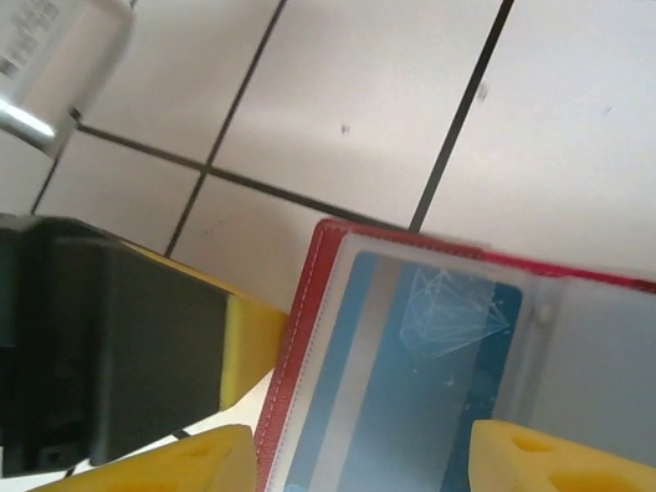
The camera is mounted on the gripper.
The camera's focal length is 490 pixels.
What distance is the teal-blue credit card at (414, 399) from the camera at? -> approximately 145 millimeters
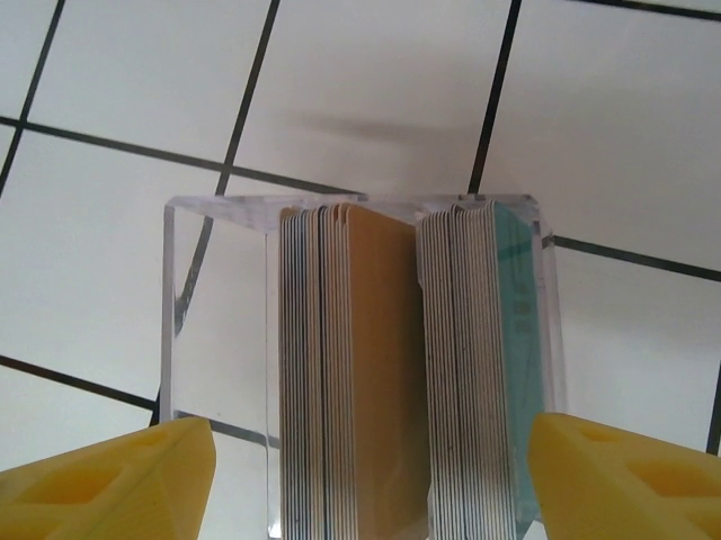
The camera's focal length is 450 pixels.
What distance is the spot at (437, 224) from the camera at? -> approximately 113 millimeters
